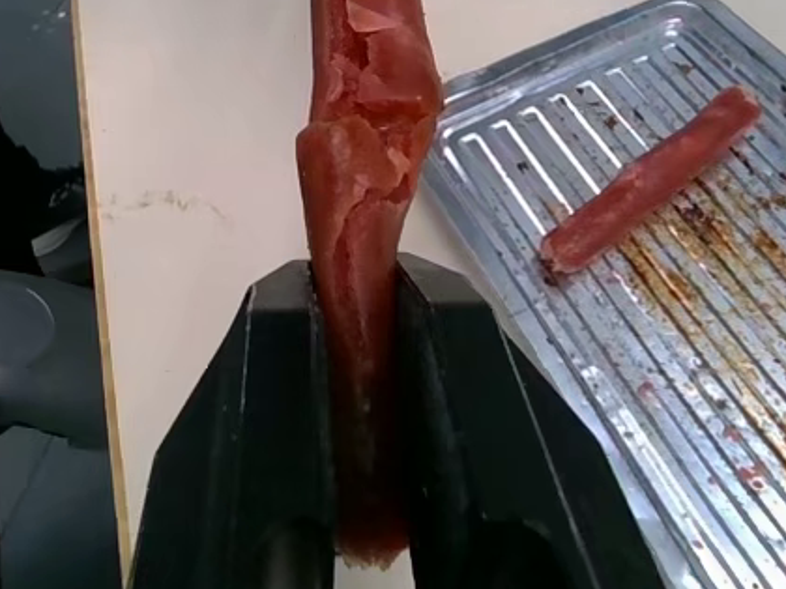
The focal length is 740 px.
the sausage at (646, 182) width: 17 mm
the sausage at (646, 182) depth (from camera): 238 mm
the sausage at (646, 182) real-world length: 90 mm
